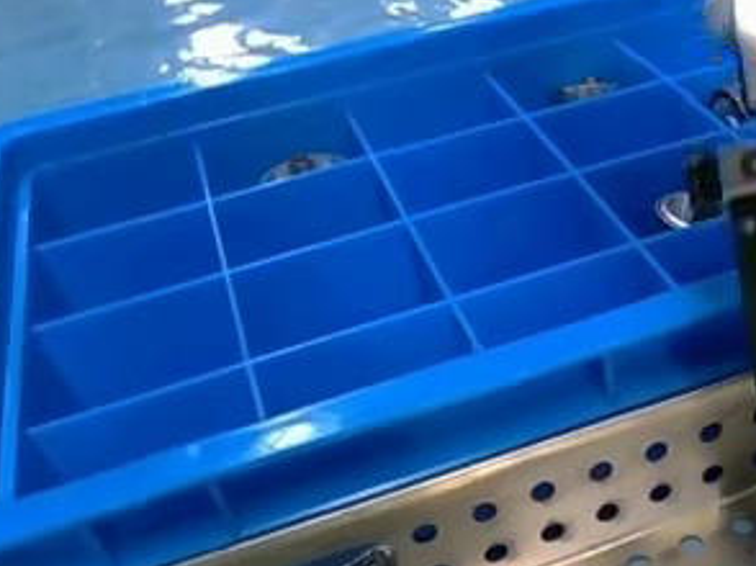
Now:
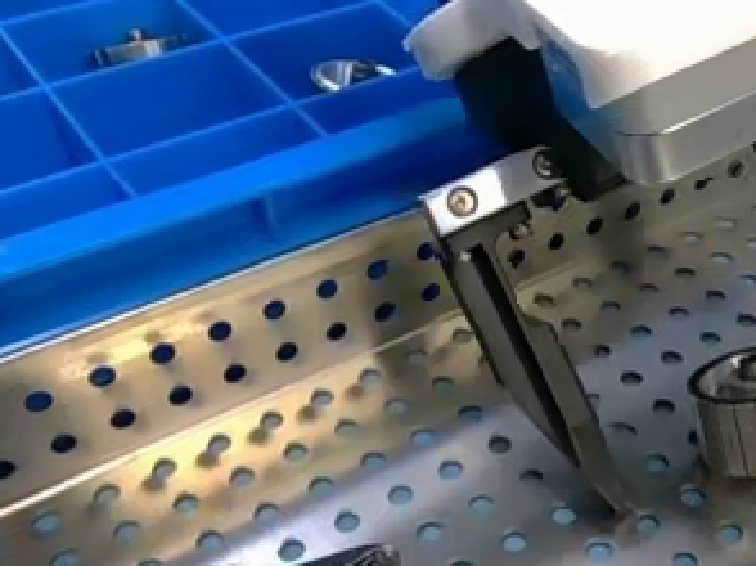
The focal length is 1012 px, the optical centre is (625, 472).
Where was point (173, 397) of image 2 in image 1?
[489, 554]
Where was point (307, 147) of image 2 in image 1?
[650, 302]
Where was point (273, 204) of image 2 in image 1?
[612, 365]
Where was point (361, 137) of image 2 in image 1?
[704, 292]
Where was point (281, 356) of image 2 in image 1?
[601, 516]
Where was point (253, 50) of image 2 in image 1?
[602, 184]
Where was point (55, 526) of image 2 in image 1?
out of view
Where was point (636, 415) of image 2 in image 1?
out of view
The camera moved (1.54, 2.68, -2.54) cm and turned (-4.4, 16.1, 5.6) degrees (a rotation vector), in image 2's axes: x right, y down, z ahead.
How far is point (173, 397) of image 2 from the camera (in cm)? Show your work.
Same point in image 1: (489, 554)
Lens distortion: small
Corrected for the turn = (489, 554) rotated by (4.4, -16.1, -5.6) degrees = (187, 508)
Shift in y = 508 - 397 = 111 px
Pixels from centre = 508 - 472 = 36 px
Depth = (focal length * move down - pixels from centre * move ahead) / shift = (1012 * 2.68 - 36 * (-2.54)) / 111 = (2712.16 - (-91.44)) / 111 = 2803.6 / 111 = 25.3 cm
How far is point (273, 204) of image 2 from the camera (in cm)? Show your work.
Same point in image 1: (612, 365)
Lens distortion: small
Corrected for the turn = (612, 365) rotated by (4.4, -16.1, -5.6) degrees = (302, 295)
Shift in y = 295 - 204 = 91 px
Pixels from centre = 295 - 472 = -177 px
Depth = (focal length * move down - pixels from centre * move ahead) / shift = (1012 * 2.68 - (-177) * (-2.54)) / 91 = (2712.16 - 449.58) / 91 = 2262.58 / 91 = 24.9 cm
